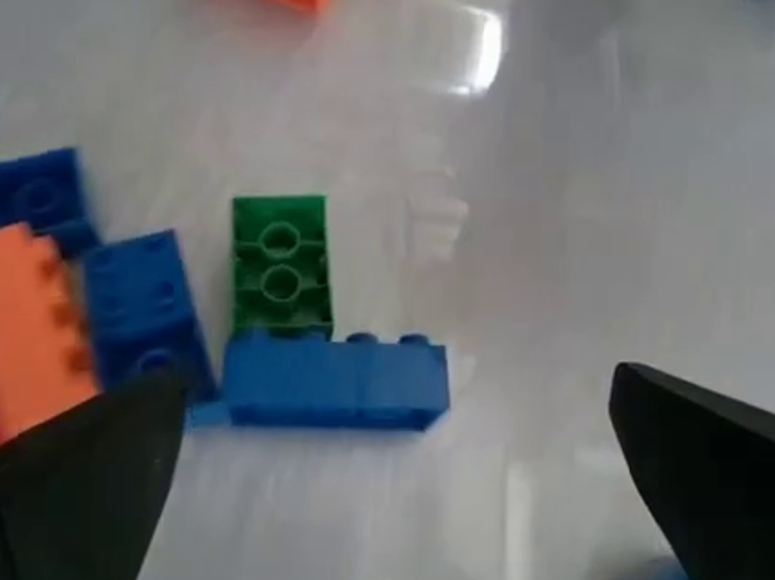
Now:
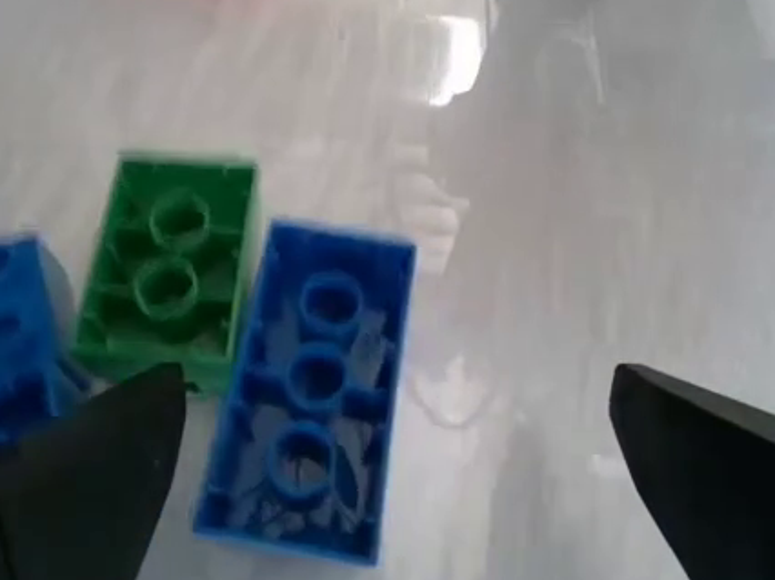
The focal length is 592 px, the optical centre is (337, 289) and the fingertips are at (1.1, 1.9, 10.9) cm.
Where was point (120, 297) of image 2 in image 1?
[253, 291]
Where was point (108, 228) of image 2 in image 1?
[234, 245]
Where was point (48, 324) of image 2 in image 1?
[193, 290]
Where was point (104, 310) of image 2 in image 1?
[244, 301]
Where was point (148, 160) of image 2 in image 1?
[252, 201]
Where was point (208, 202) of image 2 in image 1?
[297, 227]
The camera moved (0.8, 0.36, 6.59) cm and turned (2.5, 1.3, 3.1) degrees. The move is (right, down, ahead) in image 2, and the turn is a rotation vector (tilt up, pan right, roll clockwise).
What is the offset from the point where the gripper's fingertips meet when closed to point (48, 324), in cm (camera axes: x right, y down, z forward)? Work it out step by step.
In image 1: (193, 290)
Lens distortion: small
Without the rotation = (193, 290) rotated by (-2.5, -1.3, -3.1) degrees = (179, 324)
Disparity in x = 179 − 48 = 131 px
Pixels from centre = 179 − 337 = -158 px
Depth = (focal length × move right − pixels from centre × move ahead) / disparity = (592 × 0.8 − (-158) × 6.59) / 131 = (473.6 − (-1041.22)) / 131 = 1514.82 / 131 = 11.6 cm
Right of the camera = (x − centre x) × depth / focal length = (48 − 337) × 11.6 / 592 = -5.7 cm
Down from the camera = (y − centre y) × depth / focal length = (324 − 289) × 11.6 / 592 = 0.7 cm
From the fingertips = (right, down, depth) − fingertips = (-5.7, 0.7, 11.6) − (1.1, 1.9, 10.9) = (-6.8, -1.2, 0.7) cm
Between the fingers? no
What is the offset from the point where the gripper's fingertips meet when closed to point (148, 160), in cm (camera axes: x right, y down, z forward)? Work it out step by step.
In image 1: (252, 201)
Lens distortion: small
Without the rotation = (252, 201) rotated by (-2.5, -1.3, -3.1) degrees = (235, 232)
Disparity in x = 235 − 148 = 87 px
Pixels from centre = 235 − 337 = -102 px
Depth = (focal length × move right − pixels from centre × move ahead) / disparity = (592 × 0.8 − (-102) × 6.59) / 87 = (473.6 − (-672.18)) / 87 = 1145.78 / 87 = 13.2 cm
Right of the camera = (x − centre x) × depth / focal length = (148 − 337) × 13.2 / 592 = -4.2 cm
Down from the camera = (y − centre y) × depth / focal length = (160 − 289) × 13.2 / 592 = -2.9 cm
From the fingertips = (right, down, depth) − fingertips = (-4.2, -2.9, 13.2) − (1.1, 1.9, 10.9) = (-5.3, -4.8, 2.3) cm
Between the fingers? no
